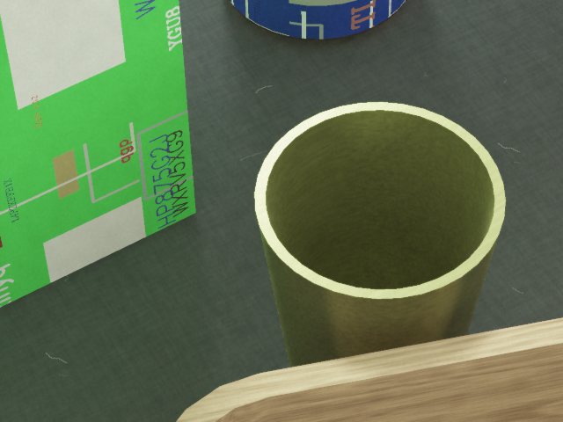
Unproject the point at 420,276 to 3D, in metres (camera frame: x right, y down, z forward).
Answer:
(0.043, 0.021, 0.597)

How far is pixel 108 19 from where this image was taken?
1.836ft

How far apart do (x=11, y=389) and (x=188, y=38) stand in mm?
161

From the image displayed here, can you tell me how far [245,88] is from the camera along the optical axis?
0.688 metres

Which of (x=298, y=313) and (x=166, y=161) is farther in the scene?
(x=166, y=161)

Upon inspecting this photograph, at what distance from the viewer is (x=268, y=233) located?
0.526 m

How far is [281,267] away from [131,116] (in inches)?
3.80

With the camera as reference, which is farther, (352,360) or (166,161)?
(166,161)

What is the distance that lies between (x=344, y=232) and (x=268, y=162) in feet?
0.182

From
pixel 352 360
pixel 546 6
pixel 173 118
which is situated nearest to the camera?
pixel 352 360

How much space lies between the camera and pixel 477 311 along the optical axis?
0.626 m

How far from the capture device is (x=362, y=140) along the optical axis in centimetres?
56.2

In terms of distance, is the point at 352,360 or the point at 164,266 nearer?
the point at 352,360

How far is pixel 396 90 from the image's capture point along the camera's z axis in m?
0.686

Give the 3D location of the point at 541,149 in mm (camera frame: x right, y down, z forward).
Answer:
(91, -21, 668)

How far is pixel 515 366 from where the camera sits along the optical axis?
522 mm

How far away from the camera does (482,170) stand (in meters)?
0.542

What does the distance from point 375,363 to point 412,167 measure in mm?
77

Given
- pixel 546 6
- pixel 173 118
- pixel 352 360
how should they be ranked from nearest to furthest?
pixel 352 360
pixel 173 118
pixel 546 6

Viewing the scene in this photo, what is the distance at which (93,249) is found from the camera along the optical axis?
2.083 ft

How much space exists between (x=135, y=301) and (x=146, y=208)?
3.1cm

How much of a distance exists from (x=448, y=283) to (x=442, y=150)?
55mm

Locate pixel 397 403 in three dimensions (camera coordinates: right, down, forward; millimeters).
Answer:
(32, 53, 524)
